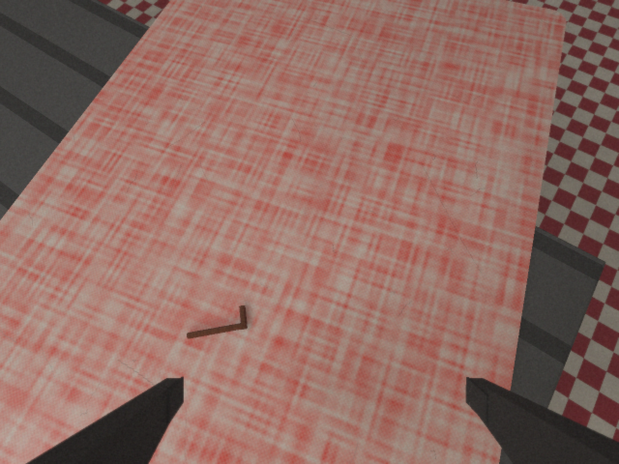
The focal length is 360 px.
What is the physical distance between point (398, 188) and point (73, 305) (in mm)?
206

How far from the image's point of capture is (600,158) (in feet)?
3.07

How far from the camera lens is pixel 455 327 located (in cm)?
19.7

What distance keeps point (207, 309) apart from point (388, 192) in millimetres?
130

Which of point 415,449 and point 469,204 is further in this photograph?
point 469,204

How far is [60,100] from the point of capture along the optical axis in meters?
0.28

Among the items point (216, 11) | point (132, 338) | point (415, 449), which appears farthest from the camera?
point (216, 11)

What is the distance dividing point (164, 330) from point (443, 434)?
154 mm

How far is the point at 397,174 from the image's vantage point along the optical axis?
0.24m

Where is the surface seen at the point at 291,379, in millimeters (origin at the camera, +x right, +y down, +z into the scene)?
(-9, 77, 189)

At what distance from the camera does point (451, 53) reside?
0.28 meters

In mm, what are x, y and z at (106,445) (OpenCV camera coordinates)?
(-47, 50, 85)

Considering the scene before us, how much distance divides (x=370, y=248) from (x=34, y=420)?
0.20m

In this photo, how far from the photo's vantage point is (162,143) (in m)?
0.25

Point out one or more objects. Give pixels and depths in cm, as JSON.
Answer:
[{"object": "hex key", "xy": [223, 328], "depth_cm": 19.8}]

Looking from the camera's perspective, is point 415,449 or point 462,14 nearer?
point 415,449

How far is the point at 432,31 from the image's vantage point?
0.29m

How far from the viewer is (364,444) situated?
0.18 metres
